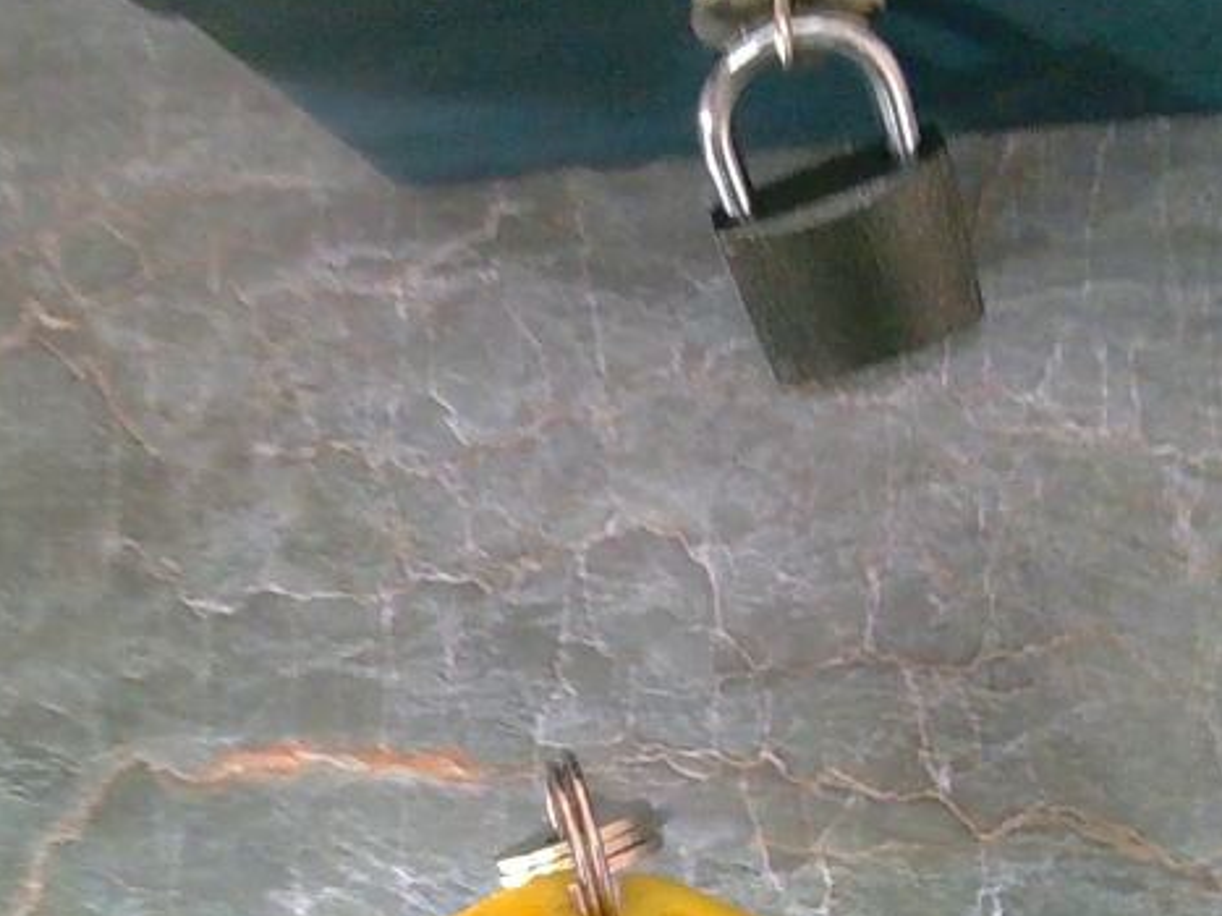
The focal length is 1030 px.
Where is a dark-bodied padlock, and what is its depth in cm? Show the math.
Location: (851, 263)
Endpoints: (717, 230), (946, 147)
Size in the image = √((946 − 717)² + (230 − 147)²) = 244 px
Actual size ≈ 3.0 cm
Depth = focal length × actual size / size in the image = 1030 × 3.0 / 244 = 12.7 cm
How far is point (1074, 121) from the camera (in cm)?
15.0
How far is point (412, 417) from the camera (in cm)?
18.2
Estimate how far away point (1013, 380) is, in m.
0.151
